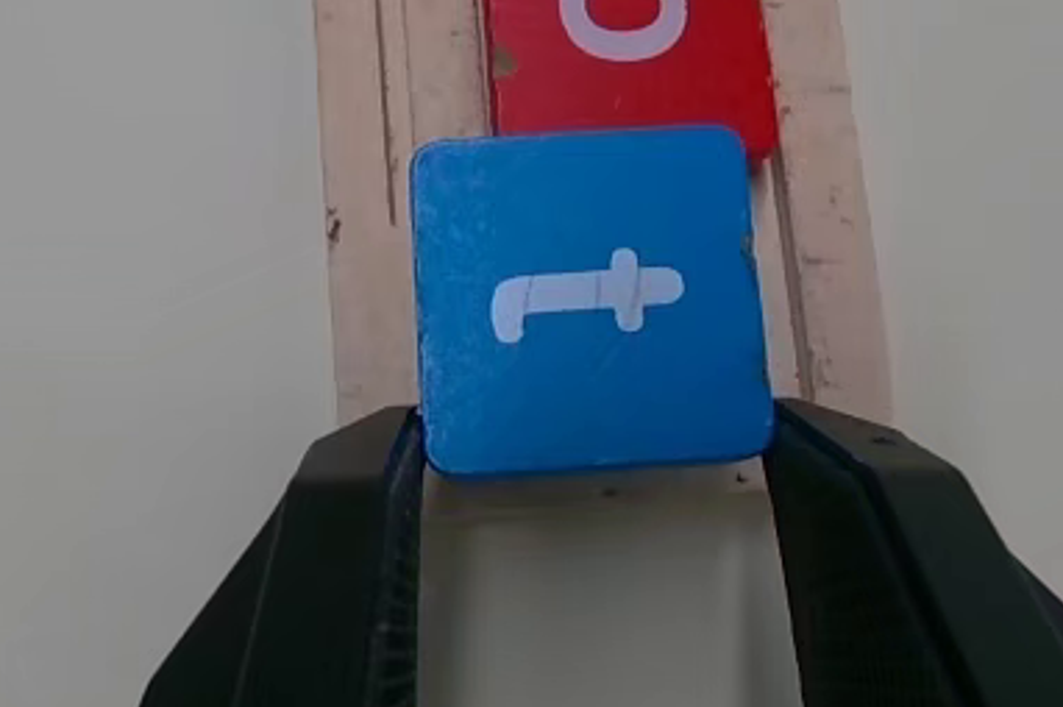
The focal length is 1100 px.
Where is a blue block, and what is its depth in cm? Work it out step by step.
Position in the image: (585, 260)
Edges: (419, 311), (758, 291)
Span in pixels = √((758 - 419)² + (311 - 291)²) = 340 px
True span ≈ 3.0 cm
Depth = focal length × true span / span in pixels = 1100 × 3.0 / 340 = 9.7 cm
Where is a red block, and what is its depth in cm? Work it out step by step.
Position in the image: (621, 4)
Edges: (488, 36), (761, 27)
Span in pixels = √((761 - 488)² + (36 - 27)²) = 273 px
True span ≈ 2.9 cm
Depth = focal length × true span / span in pixels = 1100 × 2.9 / 273 = 11.7 cm
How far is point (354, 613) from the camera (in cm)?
6.8
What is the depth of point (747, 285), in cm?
9.6
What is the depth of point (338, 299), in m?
0.12
